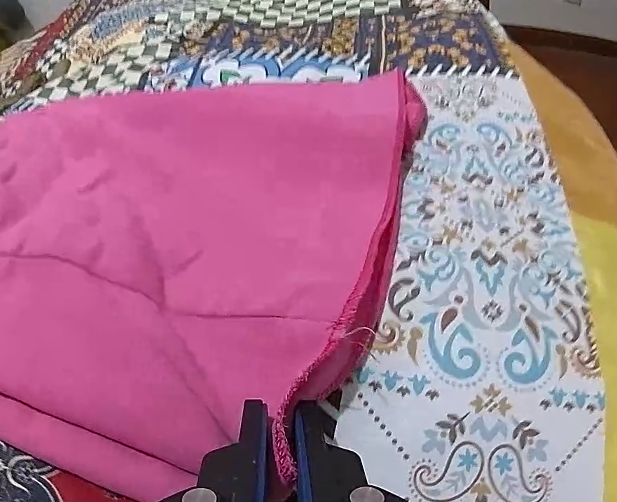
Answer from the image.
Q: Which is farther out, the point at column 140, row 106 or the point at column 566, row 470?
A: point at column 140, row 106
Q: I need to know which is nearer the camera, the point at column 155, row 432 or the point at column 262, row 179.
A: point at column 155, row 432
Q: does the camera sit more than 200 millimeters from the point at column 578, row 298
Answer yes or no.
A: No.
